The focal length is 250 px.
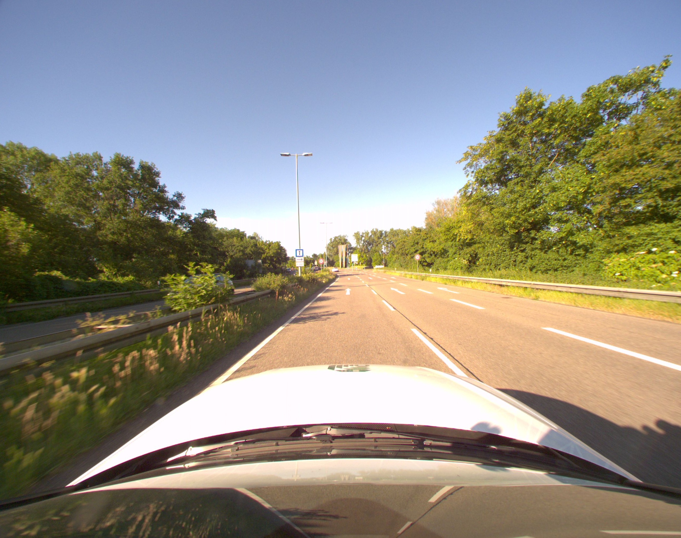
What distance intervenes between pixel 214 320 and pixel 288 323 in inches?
86.4

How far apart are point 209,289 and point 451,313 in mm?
7436

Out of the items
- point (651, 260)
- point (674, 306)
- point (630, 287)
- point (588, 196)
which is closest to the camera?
point (674, 306)

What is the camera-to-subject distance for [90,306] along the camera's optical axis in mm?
12796

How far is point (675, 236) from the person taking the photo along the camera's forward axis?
9.65 m

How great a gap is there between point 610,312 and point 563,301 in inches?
78.9

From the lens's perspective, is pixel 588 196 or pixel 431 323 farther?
pixel 588 196

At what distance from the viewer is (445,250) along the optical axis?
1238 inches

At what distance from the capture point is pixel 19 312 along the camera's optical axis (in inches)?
404

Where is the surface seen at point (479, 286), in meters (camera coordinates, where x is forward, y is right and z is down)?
(16.70, 8.79, 1.25)

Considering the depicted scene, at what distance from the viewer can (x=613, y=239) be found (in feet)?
39.6

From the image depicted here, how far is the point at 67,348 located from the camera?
9.83ft

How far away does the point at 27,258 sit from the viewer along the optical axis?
13620mm

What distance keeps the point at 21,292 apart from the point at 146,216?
64.7 feet

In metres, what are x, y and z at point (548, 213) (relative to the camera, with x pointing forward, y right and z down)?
(16.47, 13.17, -3.41)

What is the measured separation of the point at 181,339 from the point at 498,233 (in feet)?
87.7

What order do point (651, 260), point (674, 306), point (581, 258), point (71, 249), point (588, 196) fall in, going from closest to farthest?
point (674, 306) < point (651, 260) < point (588, 196) < point (581, 258) < point (71, 249)

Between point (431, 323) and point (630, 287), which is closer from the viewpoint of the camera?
point (431, 323)

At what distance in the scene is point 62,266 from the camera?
81.5ft

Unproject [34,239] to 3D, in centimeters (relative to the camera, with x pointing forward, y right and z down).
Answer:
(1478, -1801, -159)

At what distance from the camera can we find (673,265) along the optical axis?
9.57m

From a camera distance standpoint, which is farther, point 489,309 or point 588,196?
point 588,196

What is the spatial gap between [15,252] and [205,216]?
27097 millimetres
